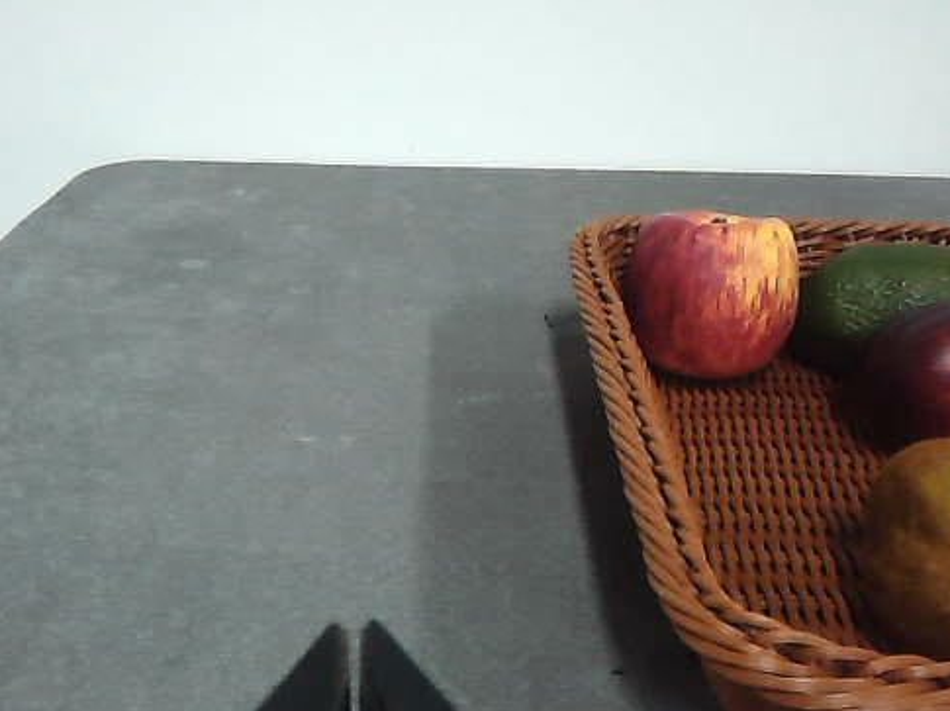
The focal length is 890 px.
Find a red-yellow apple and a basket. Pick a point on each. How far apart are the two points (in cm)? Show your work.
Red-yellow apple: at (713, 277), depth: about 35.5 cm
Basket: at (747, 473), depth: about 33.4 cm
Gap in the image plane: about 7.7 cm
Depth gap = 35.5 - 33.4 = 2.1 cm
Total distance = sqrt(gap in the image plane^2 + depth gap^2) = sqrt(7.7^2 + 2.1^2) = 8.0 cm
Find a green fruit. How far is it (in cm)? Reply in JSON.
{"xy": [874, 283], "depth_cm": 36.8}
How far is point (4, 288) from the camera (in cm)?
50.3
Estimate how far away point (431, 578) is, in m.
0.303
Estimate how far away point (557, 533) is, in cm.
32.3
